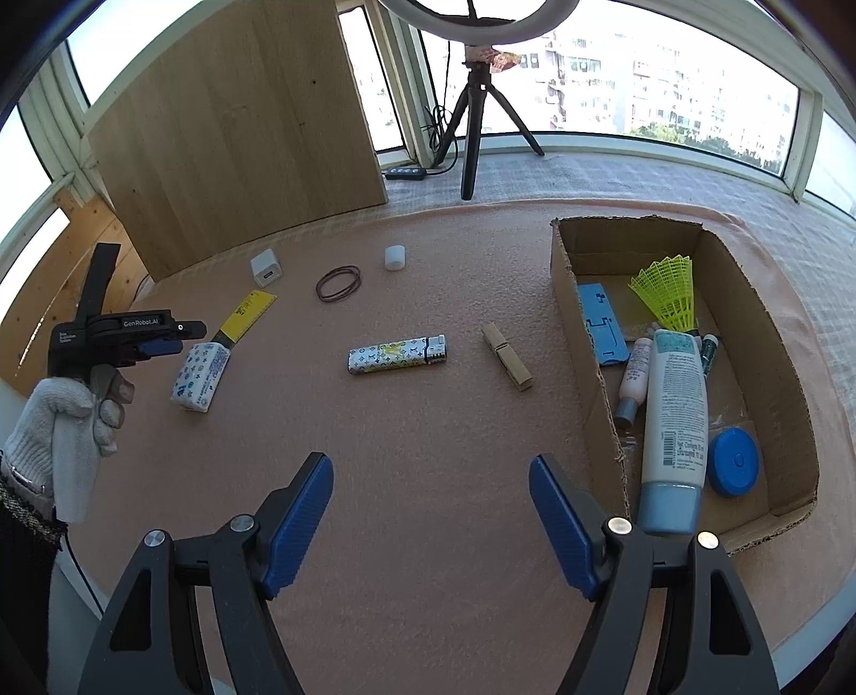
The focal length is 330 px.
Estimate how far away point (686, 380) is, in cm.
17.0
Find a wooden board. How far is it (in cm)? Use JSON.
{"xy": [236, 134], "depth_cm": 32.3}
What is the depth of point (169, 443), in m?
0.280
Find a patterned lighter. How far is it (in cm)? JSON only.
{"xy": [397, 354], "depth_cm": 26.4}
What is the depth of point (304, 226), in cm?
44.1
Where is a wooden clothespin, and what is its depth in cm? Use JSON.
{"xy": [506, 356], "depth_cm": 24.1}
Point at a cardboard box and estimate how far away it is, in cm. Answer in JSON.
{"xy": [583, 342], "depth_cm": 19.0}
